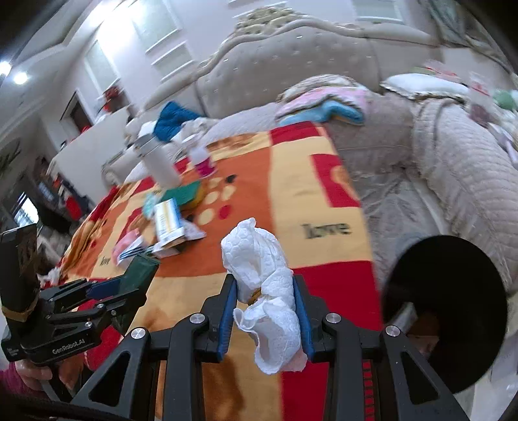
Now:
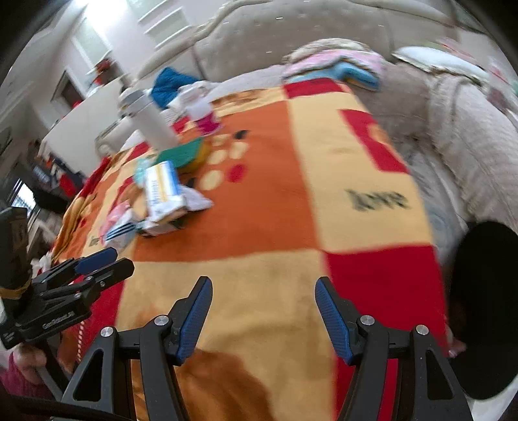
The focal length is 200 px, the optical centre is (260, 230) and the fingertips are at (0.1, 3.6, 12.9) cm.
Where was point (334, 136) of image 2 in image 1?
[302, 180]
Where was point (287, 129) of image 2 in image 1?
[266, 175]
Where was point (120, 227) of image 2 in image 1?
[132, 249]
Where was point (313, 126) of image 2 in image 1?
[287, 172]
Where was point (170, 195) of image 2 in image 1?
[174, 228]
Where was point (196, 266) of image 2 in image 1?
[192, 280]
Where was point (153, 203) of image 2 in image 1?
[161, 233]
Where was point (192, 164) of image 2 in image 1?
[191, 203]
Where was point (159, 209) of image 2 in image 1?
[166, 238]
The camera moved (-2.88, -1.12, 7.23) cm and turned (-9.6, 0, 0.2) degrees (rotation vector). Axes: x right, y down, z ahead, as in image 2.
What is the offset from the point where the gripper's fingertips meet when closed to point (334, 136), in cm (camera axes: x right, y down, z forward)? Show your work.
Same point in image 1: (302, 180)
Lens distortion: too large to triangulate
Estimated depth ≈ 22.5 cm
Right of the camera ≈ 9.6 cm
Down from the camera ≈ -12.0 cm
Offset = (right, down, depth) - fingertips = (9.6, -12.0, 22.5) - (0.1, 3.6, 12.9) = (9.5, -15.6, 9.6) cm
Would closing now pinch that exact spot? no
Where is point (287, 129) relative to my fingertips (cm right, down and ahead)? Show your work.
Same point in image 1: (266, 175)
Lens distortion: too large to triangulate
Estimated depth ≈ 26.6 cm
Right of the camera ≈ 4.0 cm
Down from the camera ≈ -14.8 cm
Offset = (right, down, depth) - fingertips = (4.0, -14.8, 26.6) - (0.1, 3.6, 12.9) = (3.9, -18.4, 13.7) cm
Would closing now pinch that exact spot? no
